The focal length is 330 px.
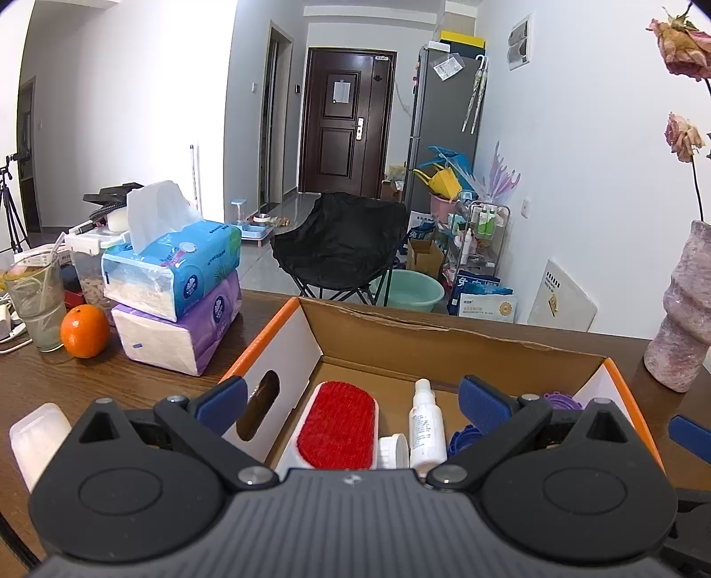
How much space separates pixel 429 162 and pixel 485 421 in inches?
97.58

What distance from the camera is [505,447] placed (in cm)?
6.8

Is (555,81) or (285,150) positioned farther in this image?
(285,150)

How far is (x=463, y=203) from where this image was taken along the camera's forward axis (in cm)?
191.5

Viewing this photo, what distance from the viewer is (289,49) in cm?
305.1

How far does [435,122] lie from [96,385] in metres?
2.843

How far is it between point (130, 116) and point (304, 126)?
2468mm

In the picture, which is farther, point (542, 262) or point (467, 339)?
point (542, 262)

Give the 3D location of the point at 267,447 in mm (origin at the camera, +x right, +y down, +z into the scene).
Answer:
(-66, 116, 230)

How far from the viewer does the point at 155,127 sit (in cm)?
214.0

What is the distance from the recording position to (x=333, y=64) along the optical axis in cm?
362.8

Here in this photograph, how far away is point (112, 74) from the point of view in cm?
188.3

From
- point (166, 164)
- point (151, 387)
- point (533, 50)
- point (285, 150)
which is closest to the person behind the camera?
point (151, 387)

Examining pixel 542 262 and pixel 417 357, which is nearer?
pixel 417 357

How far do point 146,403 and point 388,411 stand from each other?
230 mm

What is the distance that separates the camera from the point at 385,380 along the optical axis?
0.326 metres

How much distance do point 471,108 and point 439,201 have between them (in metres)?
0.913

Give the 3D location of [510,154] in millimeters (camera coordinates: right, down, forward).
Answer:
(962, -874, 1748)

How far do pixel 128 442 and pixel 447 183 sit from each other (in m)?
2.496

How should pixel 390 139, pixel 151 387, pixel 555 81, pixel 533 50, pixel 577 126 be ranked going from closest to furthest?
1. pixel 151 387
2. pixel 577 126
3. pixel 555 81
4. pixel 533 50
5. pixel 390 139

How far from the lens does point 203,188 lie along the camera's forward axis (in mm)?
2387

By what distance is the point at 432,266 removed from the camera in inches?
81.26

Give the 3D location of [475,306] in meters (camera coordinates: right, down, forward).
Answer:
(0.580, 0.047, 1.523)
